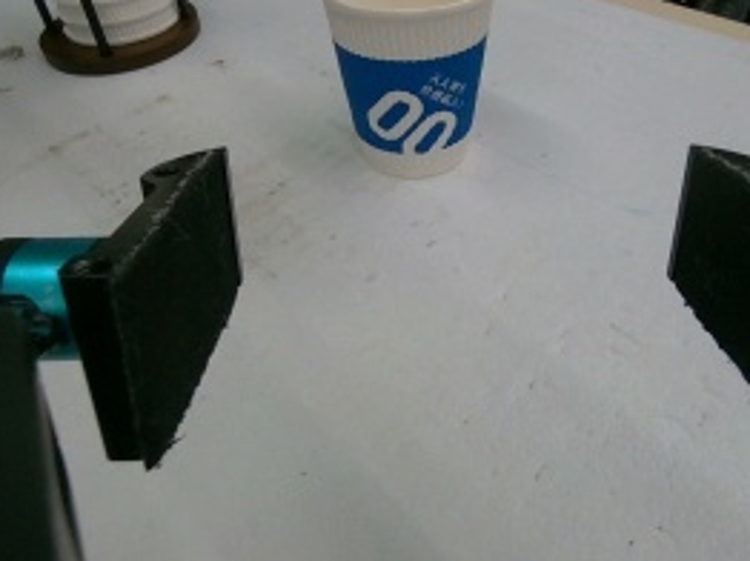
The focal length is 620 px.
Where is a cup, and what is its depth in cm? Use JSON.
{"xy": [410, 58], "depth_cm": 26.2}
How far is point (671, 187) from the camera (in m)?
0.301
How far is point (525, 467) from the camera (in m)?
0.200
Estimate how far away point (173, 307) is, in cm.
8.7
